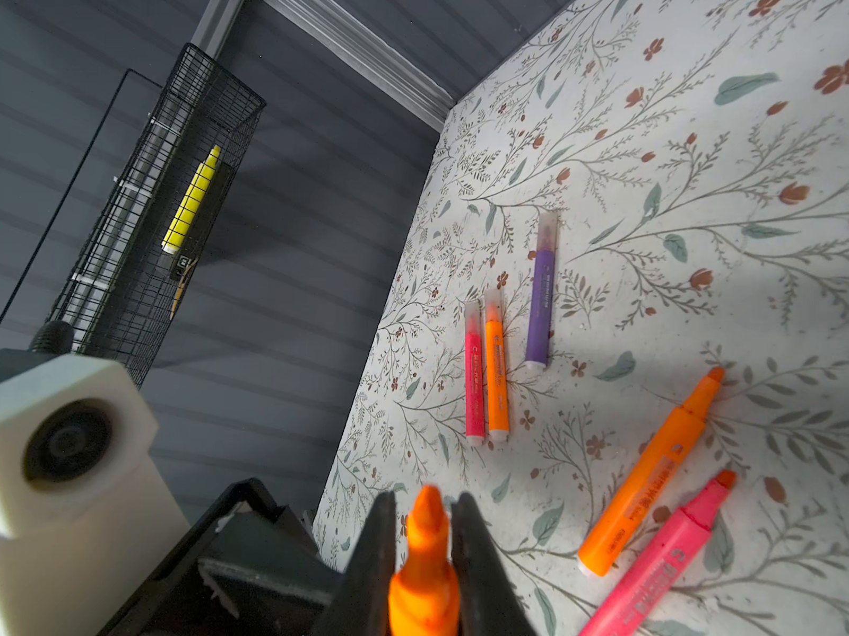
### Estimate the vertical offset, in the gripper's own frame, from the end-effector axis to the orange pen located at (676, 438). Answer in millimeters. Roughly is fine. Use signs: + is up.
-43

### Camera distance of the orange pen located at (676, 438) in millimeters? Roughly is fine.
176

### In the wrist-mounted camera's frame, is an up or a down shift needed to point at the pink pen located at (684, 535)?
down

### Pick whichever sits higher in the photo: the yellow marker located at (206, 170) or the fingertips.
the yellow marker located at (206, 170)

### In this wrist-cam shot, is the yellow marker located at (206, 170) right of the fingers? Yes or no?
no

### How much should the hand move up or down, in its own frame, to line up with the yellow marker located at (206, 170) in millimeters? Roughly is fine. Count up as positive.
43

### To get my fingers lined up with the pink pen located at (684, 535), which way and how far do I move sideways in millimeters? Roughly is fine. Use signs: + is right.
114

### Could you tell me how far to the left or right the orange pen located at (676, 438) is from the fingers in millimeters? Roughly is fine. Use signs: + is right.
121

